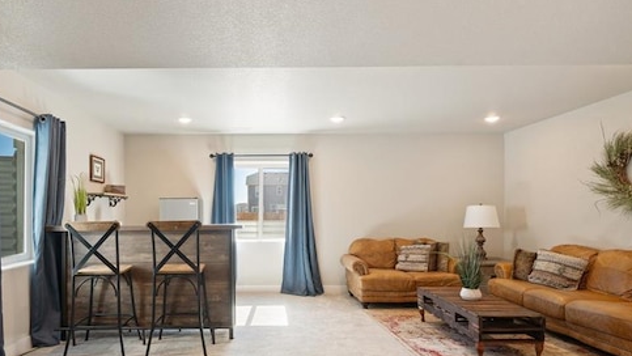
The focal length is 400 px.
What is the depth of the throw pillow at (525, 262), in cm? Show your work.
Edges: (526, 250), (520, 280)
Physical span ≈ 36.4 cm
Span in the image = √((526 − 520)² + (280 − 250)²) = 31 px
Depth = focal length × physical span / span in the image = 400 × 36.4 / 31 = 469.7 cm
